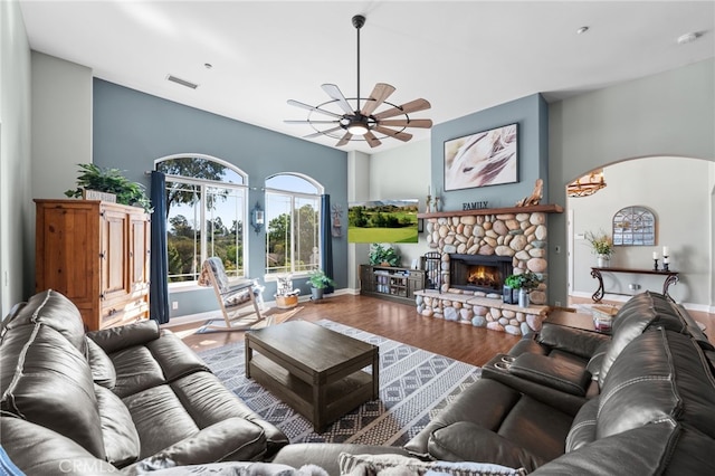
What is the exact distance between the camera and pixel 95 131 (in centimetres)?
368

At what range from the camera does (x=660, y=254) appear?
5594mm

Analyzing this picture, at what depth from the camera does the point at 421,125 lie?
2779 mm

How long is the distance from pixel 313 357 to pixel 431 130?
4.50 m

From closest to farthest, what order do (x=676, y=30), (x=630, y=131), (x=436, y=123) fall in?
(x=676, y=30)
(x=630, y=131)
(x=436, y=123)

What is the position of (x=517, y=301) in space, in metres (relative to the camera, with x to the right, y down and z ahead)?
(2.25, 0.89, 4.11)

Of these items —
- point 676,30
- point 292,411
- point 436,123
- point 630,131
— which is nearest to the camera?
point 292,411

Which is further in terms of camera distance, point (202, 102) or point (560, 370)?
point (202, 102)

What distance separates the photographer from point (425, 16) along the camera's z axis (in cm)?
261

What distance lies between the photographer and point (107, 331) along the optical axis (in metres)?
2.24

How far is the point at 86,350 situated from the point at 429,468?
196cm

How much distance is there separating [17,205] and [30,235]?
28.1 inches

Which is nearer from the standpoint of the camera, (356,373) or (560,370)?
(560,370)

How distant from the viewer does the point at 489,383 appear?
5.32 ft

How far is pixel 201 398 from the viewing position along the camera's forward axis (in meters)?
1.63

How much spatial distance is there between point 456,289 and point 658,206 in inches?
177

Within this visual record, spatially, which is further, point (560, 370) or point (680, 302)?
point (680, 302)

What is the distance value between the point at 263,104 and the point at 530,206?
410 cm

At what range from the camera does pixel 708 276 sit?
5.07 metres

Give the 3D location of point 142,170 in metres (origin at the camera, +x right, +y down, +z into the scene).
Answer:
(-2.98, -0.94, 4.05)

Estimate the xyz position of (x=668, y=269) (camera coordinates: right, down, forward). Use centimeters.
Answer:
(571, 58, 537)

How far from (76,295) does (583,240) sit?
873cm

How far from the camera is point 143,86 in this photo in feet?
12.7
